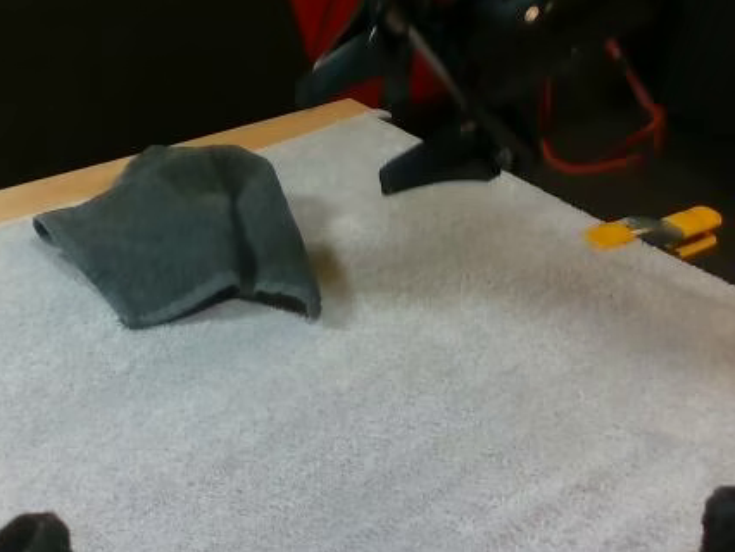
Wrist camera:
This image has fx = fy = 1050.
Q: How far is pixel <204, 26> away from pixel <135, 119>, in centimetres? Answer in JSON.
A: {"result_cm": 17.7}
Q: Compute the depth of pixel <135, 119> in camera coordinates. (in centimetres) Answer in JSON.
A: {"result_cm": 154.9}
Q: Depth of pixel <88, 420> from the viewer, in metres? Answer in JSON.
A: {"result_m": 0.597}
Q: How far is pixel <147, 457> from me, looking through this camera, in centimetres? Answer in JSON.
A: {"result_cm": 57.2}
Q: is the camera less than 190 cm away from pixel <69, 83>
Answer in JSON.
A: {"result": true}
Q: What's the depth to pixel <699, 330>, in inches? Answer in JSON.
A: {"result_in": 28.1}
